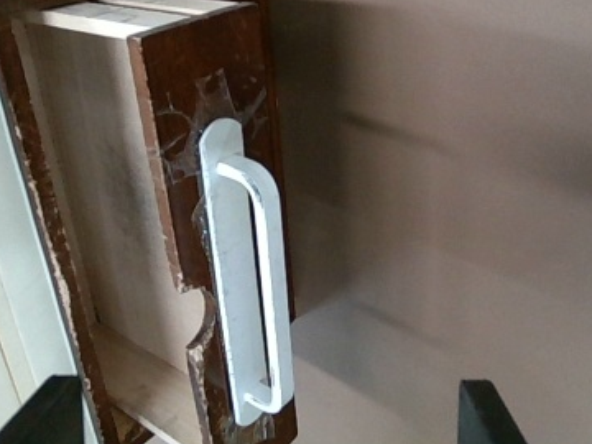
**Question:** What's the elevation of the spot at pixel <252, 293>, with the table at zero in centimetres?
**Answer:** 14.5

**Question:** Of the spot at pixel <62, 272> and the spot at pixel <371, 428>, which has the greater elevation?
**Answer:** spot at pixel <62, 272>

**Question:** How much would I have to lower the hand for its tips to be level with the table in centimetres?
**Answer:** 26.8

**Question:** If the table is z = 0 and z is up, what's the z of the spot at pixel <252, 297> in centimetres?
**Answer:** 14.5

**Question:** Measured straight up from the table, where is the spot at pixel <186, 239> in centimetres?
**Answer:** 18.3

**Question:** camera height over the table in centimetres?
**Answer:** 35.1

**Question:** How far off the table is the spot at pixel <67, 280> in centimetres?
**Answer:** 20.7

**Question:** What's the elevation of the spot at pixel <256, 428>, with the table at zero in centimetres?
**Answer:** 15.6

